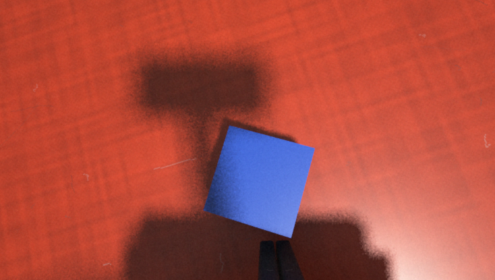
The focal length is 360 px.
Relative to the camera, the block at (260,180) sits at a depth of 137mm.
The camera's distance to the spot at (13,4) is greater than its distance to the spot at (300,122) by 33mm.
The distance between the lens and the spot at (149,2) is 197mm.
From the lens, the spot at (463,167) is about 162mm away.
In camera coordinates, the spot at (414,141) has a depth of 166mm.
Taking depth into account, the spot at (300,122) and the block at (260,180) are 49mm apart.
